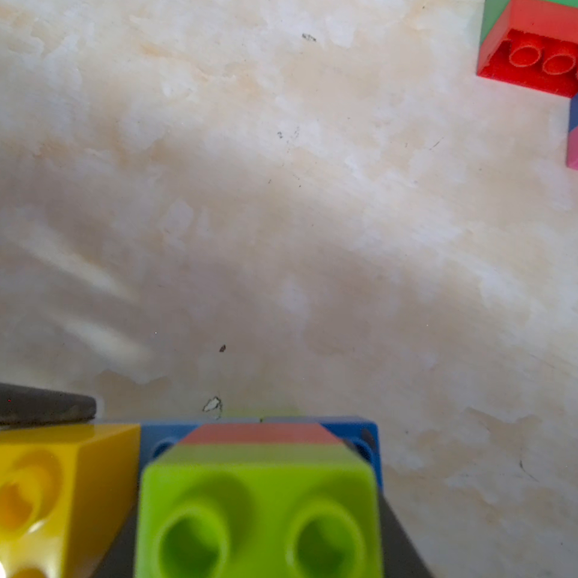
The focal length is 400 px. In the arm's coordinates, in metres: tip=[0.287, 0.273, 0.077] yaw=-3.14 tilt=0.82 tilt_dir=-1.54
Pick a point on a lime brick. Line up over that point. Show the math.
Lime brick: at (260, 533)
Where the gripper would land: (267, 440)
Error right in the image ≈ 0.001 m
Error up in the image ≈ -0.001 m
Image right, in the arm's axes = (cos(yaw), sin(yaw)) = (cos(-3.14), sin(-3.14)) = (-1.000, -0.002)
Image up, in the arm's axes = (-sin(yaw), cos(yaw)) = (0.002, -1.000)
Move = error right · image right + error up · image up = 0.001 · (-1.000, -0.002) + (-0.001) · (0.002, -1.000) = (-0.001, 0.001) m
New position = tip + move = (0.287, 0.273) + (-0.001, 0.001) = (0.286, 0.274) m
Distance to move = √((-0.001)² + 0.001²) = 0.001 m
Lined up before the move (within 0.02 m)? 0.001 < 0.02, so yes
